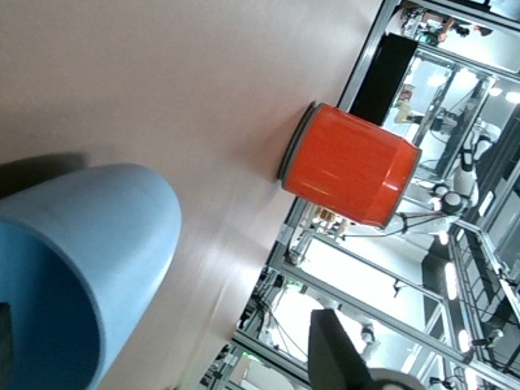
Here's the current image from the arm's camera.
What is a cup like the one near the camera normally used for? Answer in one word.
Drinking
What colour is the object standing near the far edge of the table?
Orange-red with a dark rim
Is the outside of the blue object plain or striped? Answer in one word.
Plain
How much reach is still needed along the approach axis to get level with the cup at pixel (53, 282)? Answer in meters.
~0.058 metres
